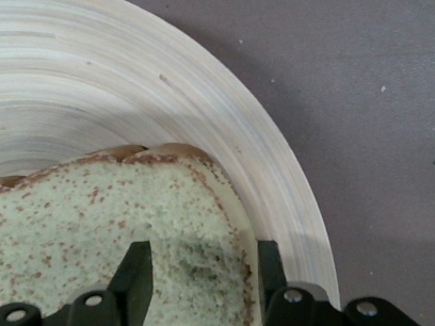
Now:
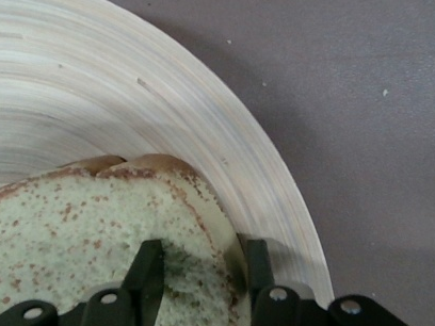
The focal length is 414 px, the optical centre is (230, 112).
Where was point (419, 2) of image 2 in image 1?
[415, 6]
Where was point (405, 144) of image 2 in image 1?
[401, 136]
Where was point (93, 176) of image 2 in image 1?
[119, 162]
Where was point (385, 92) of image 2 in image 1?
[383, 88]
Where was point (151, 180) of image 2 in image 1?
[174, 165]
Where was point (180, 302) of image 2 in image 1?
[199, 276]
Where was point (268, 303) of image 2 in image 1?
on the gripper
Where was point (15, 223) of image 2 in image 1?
[46, 205]
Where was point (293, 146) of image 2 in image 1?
[299, 137]
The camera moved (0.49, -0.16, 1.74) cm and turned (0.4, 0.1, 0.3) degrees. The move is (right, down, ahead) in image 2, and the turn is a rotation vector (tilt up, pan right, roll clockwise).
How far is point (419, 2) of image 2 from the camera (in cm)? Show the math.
Match in image 1: (415, 6)
Lens distortion: small
Corrected for the turn = (415, 6) rotated by (-0.4, -0.1, -0.3) degrees = (413, 8)
Parallax in x = 413 - 419 = -6 px, too small to triangulate
Depth by eye ~ 18.0 cm
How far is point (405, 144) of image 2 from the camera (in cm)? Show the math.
Match in image 1: (401, 136)
Lens distortion: small
Corrected for the turn = (401, 136) rotated by (-0.4, -0.1, -0.3) degrees = (400, 138)
Parallax in y = 138 - 144 = -6 px, too small to triangulate
Depth by eye ~ 18.2 cm
